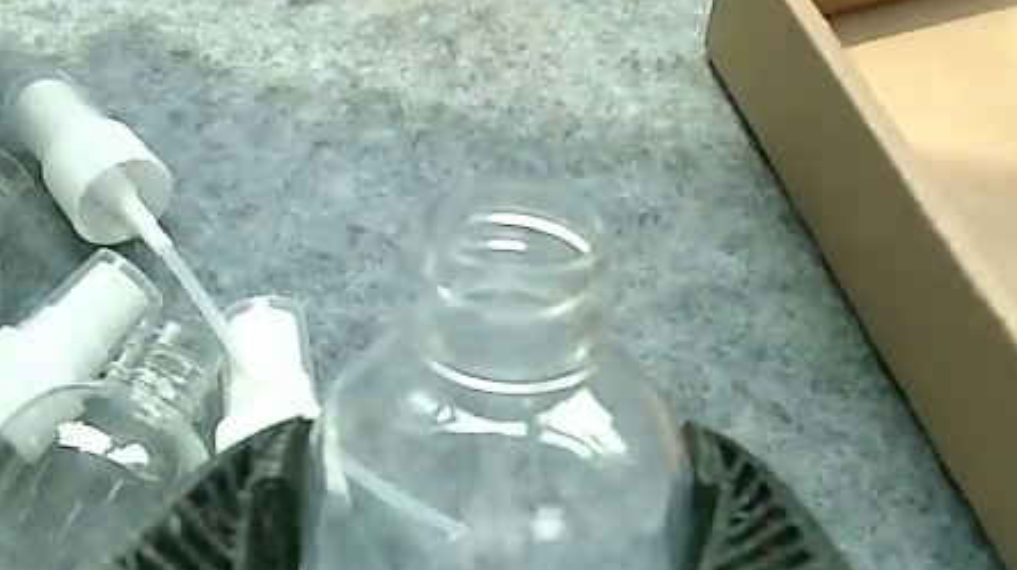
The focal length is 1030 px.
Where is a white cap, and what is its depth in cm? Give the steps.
Position in the image: (90, 154)
Edges: (46, 182), (126, 128)
Apparent size = √((126 - 46)² + (182 - 128)²) = 97 px
Physical size ≈ 2.0 cm
Depth = focal length × physical size / apparent size = 1030 × 2.0 / 97 = 21.2 cm
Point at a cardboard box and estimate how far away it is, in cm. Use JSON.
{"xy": [935, 74], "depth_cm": 25.3}
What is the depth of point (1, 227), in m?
0.219
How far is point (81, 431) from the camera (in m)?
0.180
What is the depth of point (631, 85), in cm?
25.3
